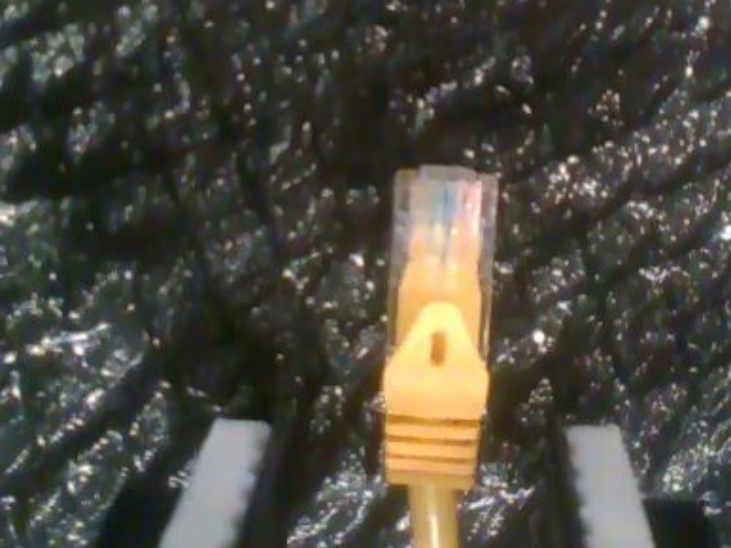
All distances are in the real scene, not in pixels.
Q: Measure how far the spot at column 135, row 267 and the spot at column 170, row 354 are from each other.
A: 1.2 cm
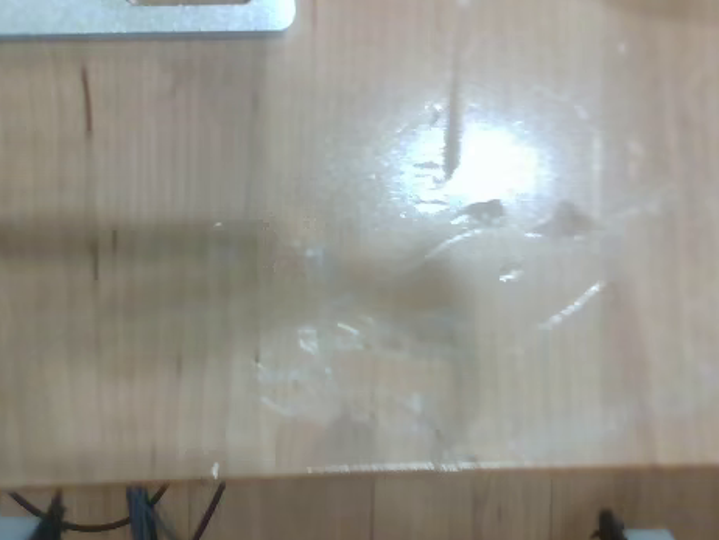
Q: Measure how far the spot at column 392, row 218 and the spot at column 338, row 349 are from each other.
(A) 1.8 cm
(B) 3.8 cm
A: B
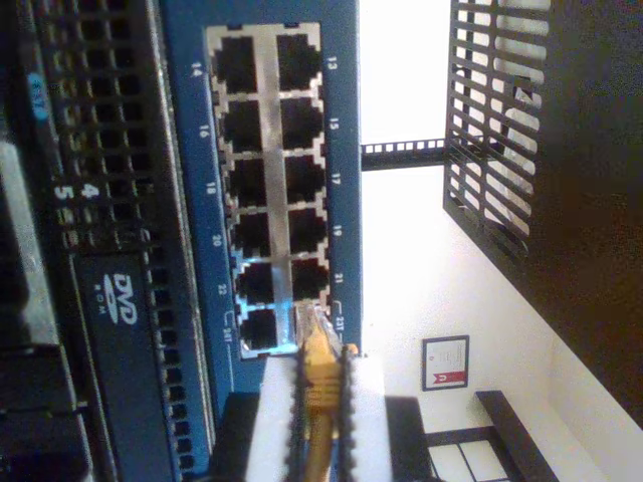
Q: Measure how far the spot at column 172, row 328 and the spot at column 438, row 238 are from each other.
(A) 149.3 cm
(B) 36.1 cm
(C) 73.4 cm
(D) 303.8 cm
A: D
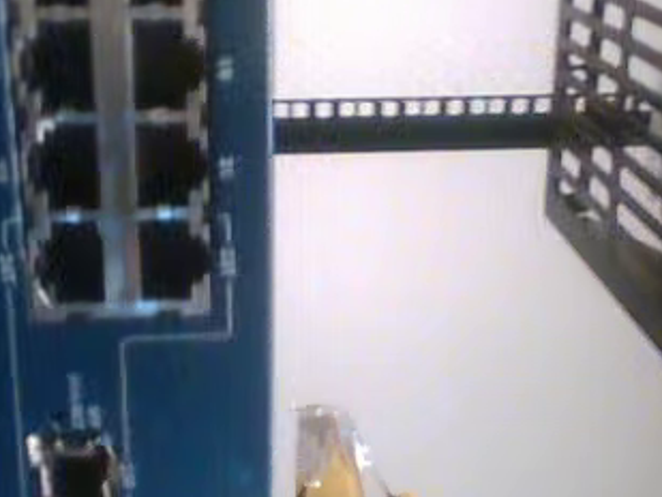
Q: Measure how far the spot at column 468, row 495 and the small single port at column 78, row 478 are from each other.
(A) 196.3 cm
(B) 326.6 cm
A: B
